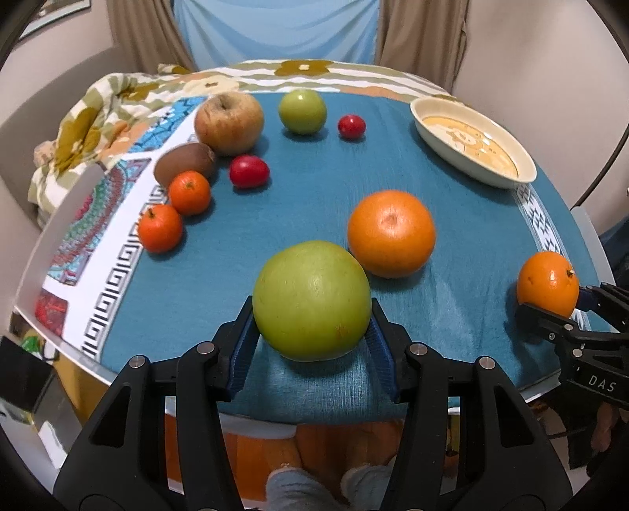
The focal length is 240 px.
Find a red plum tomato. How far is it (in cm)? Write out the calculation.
Position in the image: (248, 171)
Endpoints: (228, 172), (270, 172)
Size in pixels = 270 - 228 = 42 px
True size: about 3.6 cm
Depth = focal length * true size / size in pixels = 240 * 3.6 / 42 = 20.6 cm
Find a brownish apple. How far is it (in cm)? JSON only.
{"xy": [228, 123], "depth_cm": 19.1}
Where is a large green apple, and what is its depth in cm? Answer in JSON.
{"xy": [311, 300], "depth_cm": 8.4}
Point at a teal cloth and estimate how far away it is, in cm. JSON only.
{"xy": [298, 219], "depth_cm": 18.7}
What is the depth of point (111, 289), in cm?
14.1
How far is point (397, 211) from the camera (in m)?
0.136
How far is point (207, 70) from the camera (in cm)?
97.1
